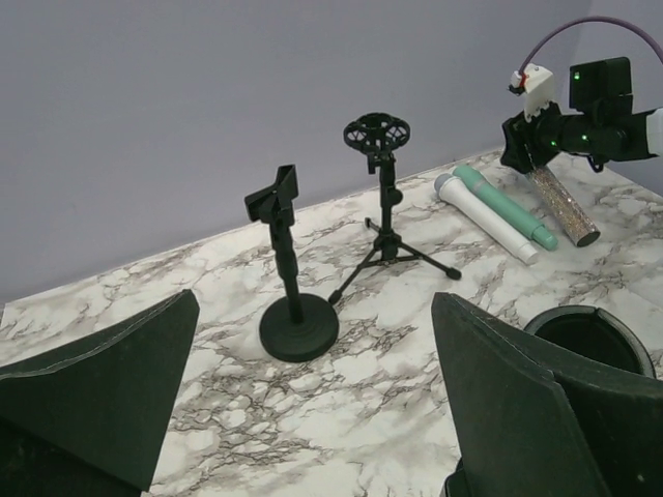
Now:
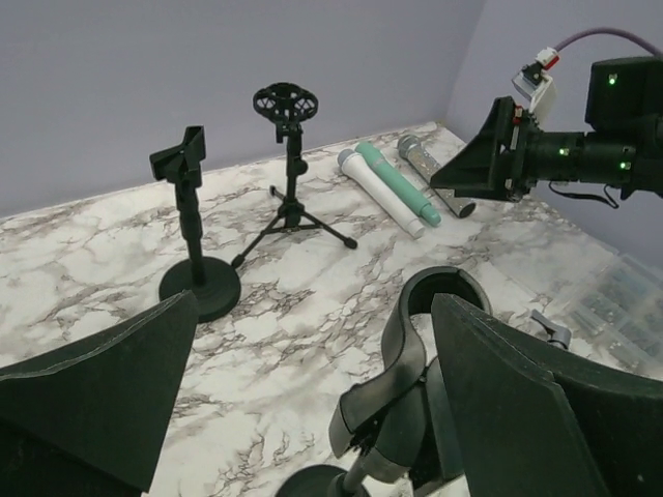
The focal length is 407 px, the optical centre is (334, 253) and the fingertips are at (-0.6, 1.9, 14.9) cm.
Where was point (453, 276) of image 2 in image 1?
[589, 318]
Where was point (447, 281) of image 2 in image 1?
[580, 322]
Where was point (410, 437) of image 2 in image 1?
out of view
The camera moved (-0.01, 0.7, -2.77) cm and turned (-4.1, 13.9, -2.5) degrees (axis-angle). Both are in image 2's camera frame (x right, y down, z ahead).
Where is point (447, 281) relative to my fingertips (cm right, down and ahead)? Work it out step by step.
Match in image 1: (580, 322)
Lens distortion: too large to triangulate
Estimated depth: about 20.0 cm
Right of the camera = (x - centre x) * depth / focal length = (447 - 334) * 20.0 / 407 = 5.6 cm
Down from the camera = (y - centre y) * depth / focal length = (281 - 253) * 20.0 / 407 = 1.4 cm
From the fingertips = (right, down, depth) - fingertips = (5.6, 1.4, 20.0) - (-0.6, 1.9, 14.9) = (6.2, -0.5, 5.1) cm
Between the fingers? no
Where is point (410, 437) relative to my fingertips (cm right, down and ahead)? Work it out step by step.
Match in image 1: out of view, so can't triangulate
Estimated depth: about 16.2 cm
Right of the camera = (x - centre x) * depth / focal length = (410 - 334) * 16.2 / 407 = 3.0 cm
Down from the camera = (y - centre y) * depth / focal length = (437 - 253) * 16.2 / 407 = 7.3 cm
From the fingertips = (right, down, depth) - fingertips = (3.0, 7.3, 16.2) - (-0.6, 1.9, 14.9) = (3.6, 5.4, 1.3) cm
Between the fingers? no
